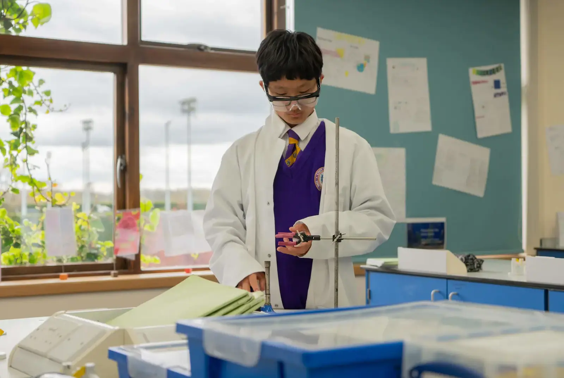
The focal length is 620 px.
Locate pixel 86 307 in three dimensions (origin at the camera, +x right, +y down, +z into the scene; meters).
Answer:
(-0.89, 0.54, 2.82)

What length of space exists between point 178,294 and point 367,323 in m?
0.57

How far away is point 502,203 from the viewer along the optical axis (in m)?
3.91

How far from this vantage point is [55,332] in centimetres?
102

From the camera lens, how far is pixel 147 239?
3.10 m

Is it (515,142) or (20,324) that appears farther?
(515,142)

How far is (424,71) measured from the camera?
145 inches

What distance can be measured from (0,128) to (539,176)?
124 inches

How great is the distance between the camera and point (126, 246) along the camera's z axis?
3020 millimetres

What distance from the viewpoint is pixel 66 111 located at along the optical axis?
2977 millimetres

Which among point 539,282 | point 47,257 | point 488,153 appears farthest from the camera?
point 488,153

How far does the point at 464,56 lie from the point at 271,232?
269 cm

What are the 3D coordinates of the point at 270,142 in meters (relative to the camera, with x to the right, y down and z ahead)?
(-0.03, -0.12, 1.62)

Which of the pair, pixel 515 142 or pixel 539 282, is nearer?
pixel 539 282

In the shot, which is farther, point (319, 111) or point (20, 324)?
point (319, 111)

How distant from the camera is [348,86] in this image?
3.48 meters

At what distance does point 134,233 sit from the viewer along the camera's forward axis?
3.03m

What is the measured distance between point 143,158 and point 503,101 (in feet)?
7.40

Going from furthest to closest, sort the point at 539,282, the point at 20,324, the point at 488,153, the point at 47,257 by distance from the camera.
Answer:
the point at 488,153, the point at 47,257, the point at 539,282, the point at 20,324

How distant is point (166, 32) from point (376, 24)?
3.96ft

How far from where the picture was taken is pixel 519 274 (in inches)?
96.7

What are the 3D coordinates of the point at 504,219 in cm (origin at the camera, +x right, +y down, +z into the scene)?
(141, 19, 391)

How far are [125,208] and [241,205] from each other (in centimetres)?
160
